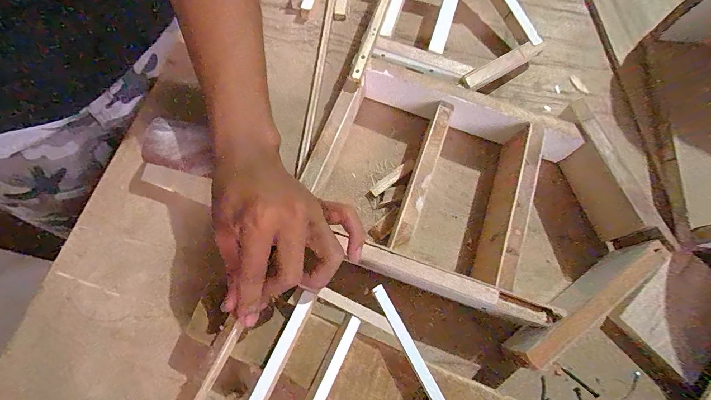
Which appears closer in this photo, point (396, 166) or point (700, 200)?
point (396, 166)

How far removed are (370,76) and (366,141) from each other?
0.260 ft

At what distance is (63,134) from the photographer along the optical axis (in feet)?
1.307

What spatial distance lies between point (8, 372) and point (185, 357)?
0.514 feet

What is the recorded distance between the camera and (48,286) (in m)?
0.342

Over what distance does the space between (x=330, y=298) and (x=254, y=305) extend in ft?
0.197

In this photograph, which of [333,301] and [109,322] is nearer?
[333,301]

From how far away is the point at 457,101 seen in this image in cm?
36.2

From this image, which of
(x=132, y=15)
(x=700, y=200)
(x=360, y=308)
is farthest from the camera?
(x=700, y=200)

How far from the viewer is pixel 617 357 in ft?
1.116

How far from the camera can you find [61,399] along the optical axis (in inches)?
12.11

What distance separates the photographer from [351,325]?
0.271 metres

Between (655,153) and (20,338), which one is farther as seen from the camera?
(655,153)

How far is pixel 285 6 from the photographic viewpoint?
1.532 feet

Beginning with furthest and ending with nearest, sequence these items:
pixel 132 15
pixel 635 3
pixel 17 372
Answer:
pixel 635 3, pixel 132 15, pixel 17 372

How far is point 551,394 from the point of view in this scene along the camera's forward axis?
326 mm

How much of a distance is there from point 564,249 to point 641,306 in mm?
93

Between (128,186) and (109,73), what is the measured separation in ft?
0.457

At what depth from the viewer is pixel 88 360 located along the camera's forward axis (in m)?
0.322

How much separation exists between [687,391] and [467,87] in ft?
1.193

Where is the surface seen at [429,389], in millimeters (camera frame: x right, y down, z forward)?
(55, 141, 249)

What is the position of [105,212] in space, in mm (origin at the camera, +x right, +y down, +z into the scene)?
(-277, 14, 373)

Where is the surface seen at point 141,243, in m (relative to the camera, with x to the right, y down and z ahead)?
(-0.230, 0.046, 0.359)
